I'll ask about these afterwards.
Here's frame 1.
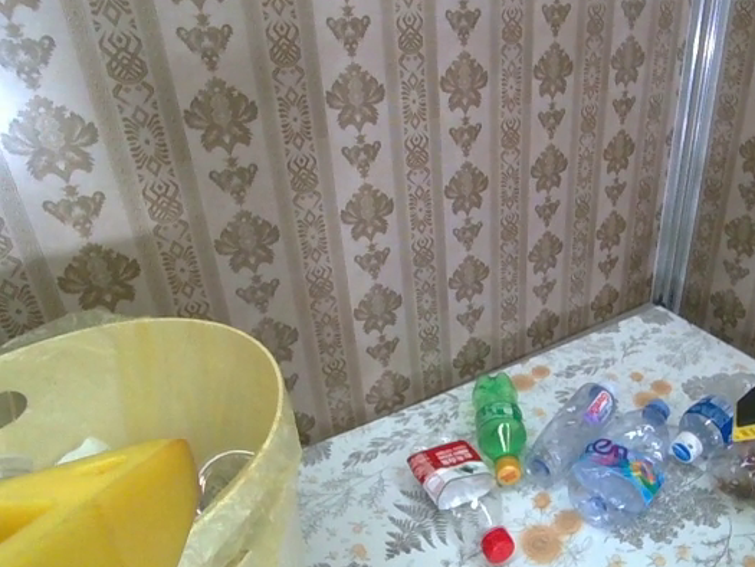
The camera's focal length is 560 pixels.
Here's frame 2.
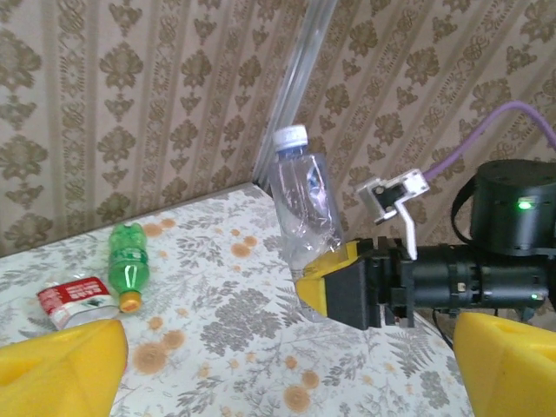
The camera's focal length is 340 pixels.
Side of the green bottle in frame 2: left.
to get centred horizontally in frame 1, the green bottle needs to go left.
